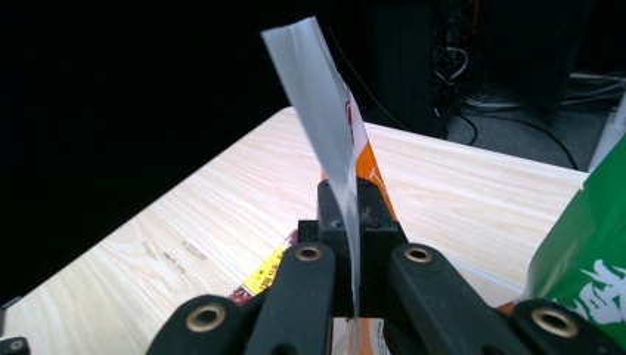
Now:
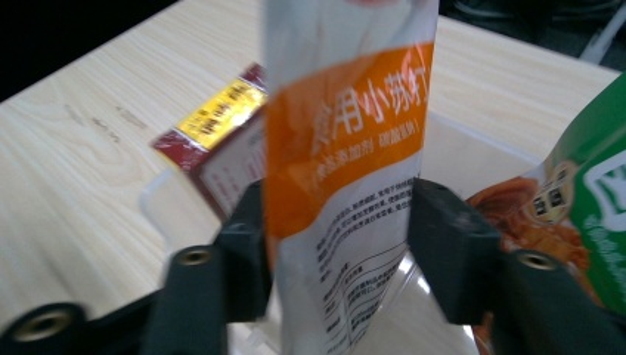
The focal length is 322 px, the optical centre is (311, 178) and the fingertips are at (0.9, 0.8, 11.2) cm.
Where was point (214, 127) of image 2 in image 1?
[268, 284]
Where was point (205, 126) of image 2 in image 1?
[263, 283]
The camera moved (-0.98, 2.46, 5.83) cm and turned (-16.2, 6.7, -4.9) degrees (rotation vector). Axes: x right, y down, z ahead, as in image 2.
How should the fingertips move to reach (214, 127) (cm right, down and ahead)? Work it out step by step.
Same point in image 1: (268, 284)
Lens distortion: small
With the camera's turn undone = (268, 284) rotated by (16.2, -6.7, 4.9) degrees = (227, 185)
Shift in y = 185 - 127 = 58 px
Pixels from centre = 185 - 178 = 7 px
Depth = (focal length * move down - pixels from centre * move ahead) / shift = (322 * 2.46 - 7 * 5.83) / 58 = (792.12 - 40.81) / 58 = 751.31 / 58 = 13.0 cm
Right of the camera = (x - centre x) * depth / focal length = (214 - 311) * 13.0 / 322 = -3.9 cm
Down from the camera = (y - centre y) * depth / focal length = (127 - 178) * 13.0 / 322 = -2.1 cm
From the fingertips = (right, down, depth) - fingertips = (-3.9, -2.1, 13.0) - (0.9, 0.8, 11.2) = (-4.8, -2.9, 1.8) cm
Between the fingers? no
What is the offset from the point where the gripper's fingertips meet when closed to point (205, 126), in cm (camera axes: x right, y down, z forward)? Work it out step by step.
Same point in image 1: (263, 283)
Lens distortion: small
With the camera's turn undone = (263, 283) rotated by (16.2, -6.7, 4.9) degrees = (222, 184)
Shift in y = 184 - 126 = 58 px
Pixels from centre = 184 - 178 = 6 px
Depth = (focal length * move down - pixels from centre * move ahead) / shift = (322 * 2.46 - 6 * 5.83) / 58 = (792.12 - 34.98) / 58 = 757.14 / 58 = 13.1 cm
Right of the camera = (x - centre x) * depth / focal length = (205 - 311) * 13.1 / 322 = -4.3 cm
Down from the camera = (y - centre y) * depth / focal length = (126 - 178) * 13.1 / 322 = -2.1 cm
From the fingertips = (right, down, depth) - fingertips = (-4.3, -2.1, 13.1) - (0.9, 0.8, 11.2) = (-5.2, -2.9, 1.9) cm
Between the fingers? no
